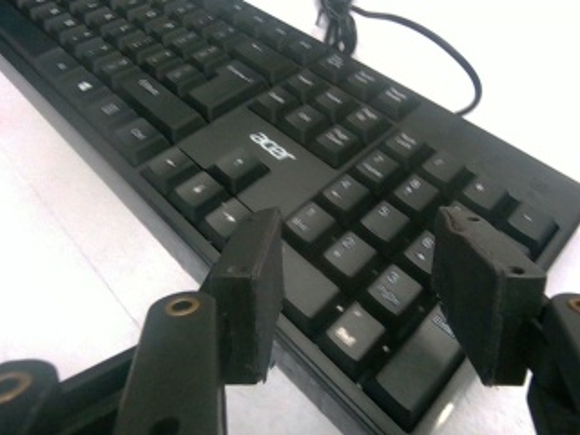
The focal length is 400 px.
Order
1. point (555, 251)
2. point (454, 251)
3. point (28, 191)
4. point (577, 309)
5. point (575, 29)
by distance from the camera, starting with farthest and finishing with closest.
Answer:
point (575, 29), point (28, 191), point (555, 251), point (454, 251), point (577, 309)

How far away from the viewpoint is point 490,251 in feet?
0.244

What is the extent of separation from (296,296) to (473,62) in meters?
0.204

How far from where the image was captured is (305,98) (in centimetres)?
18.4

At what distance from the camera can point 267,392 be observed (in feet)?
0.408

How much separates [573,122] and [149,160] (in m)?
0.218

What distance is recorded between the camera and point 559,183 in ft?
0.497

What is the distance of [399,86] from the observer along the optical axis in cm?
18.6

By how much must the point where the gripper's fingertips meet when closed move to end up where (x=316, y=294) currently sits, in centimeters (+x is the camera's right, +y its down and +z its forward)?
(-1.0, 1.9, 1.7)

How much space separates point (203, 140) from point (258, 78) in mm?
44

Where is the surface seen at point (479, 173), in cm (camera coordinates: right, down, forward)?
(7.8, -1.8, 15.5)

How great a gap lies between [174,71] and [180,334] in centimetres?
16.7

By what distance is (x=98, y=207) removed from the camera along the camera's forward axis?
0.175 m

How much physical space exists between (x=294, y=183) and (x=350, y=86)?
65mm

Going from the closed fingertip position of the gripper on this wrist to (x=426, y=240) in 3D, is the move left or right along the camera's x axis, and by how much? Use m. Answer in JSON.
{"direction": "right", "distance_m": 0.030}

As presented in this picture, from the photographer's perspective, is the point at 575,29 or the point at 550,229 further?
the point at 575,29

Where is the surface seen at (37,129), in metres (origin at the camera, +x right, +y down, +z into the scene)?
(-0.126, -0.044, 0.207)

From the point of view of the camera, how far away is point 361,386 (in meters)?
0.113

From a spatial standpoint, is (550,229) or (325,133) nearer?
(550,229)

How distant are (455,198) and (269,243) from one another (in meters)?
0.097

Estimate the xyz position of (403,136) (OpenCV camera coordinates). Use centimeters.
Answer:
(4.9, -3.5, 16.7)

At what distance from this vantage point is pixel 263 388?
12.5cm

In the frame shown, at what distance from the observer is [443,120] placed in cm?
17.5

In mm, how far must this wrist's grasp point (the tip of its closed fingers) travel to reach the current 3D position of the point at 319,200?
42

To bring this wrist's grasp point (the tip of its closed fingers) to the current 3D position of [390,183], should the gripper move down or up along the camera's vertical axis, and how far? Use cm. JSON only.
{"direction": "up", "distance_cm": 2.0}

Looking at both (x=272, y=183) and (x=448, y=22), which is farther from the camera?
(x=448, y=22)

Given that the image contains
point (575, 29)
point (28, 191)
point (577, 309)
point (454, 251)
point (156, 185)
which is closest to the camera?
point (577, 309)
